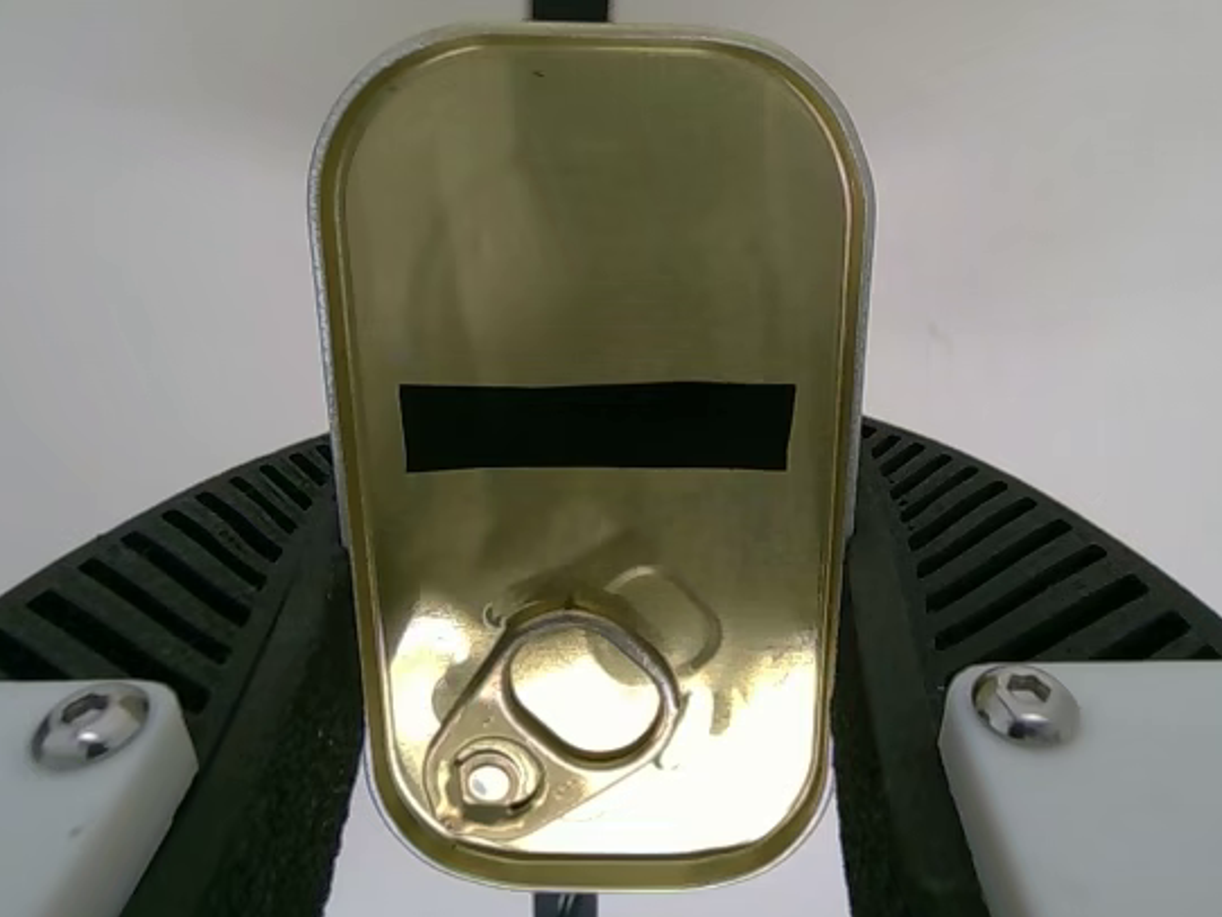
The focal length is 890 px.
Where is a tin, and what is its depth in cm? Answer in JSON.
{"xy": [597, 229], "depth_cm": 8.6}
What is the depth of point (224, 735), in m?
0.07
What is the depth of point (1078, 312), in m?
0.22
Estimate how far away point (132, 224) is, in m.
0.21
